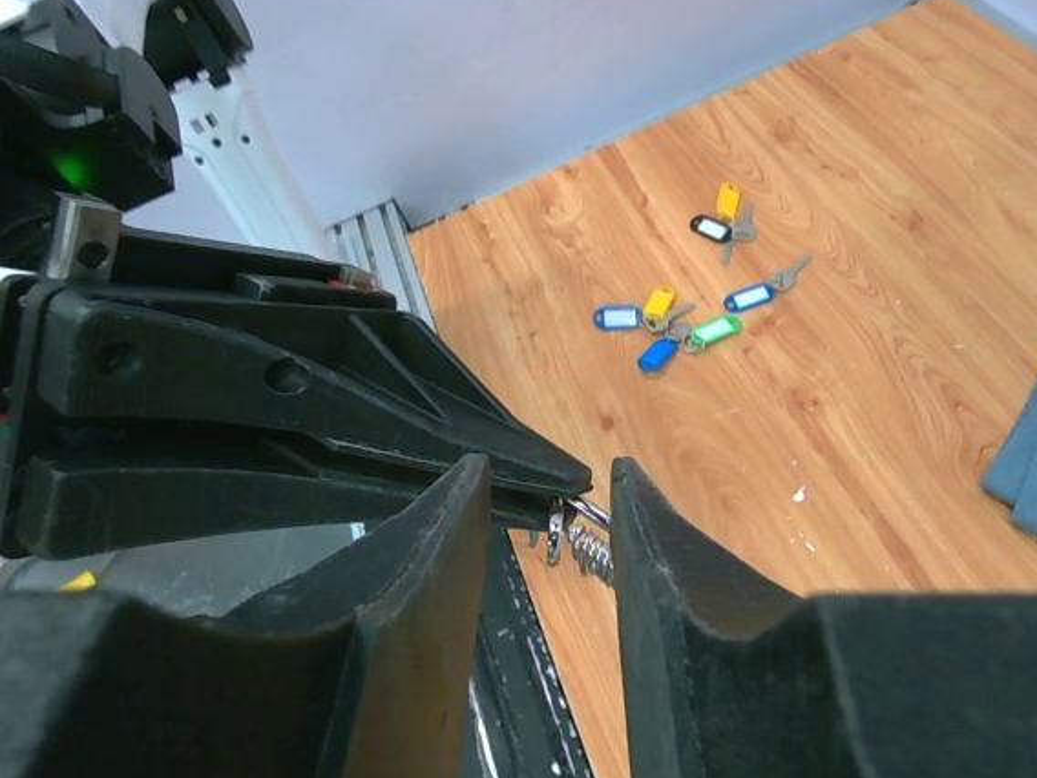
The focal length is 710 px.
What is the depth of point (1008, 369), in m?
0.573
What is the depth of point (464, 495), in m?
0.119
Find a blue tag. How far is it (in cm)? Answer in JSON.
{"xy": [623, 316], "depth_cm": 68.4}
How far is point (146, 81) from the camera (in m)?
0.260
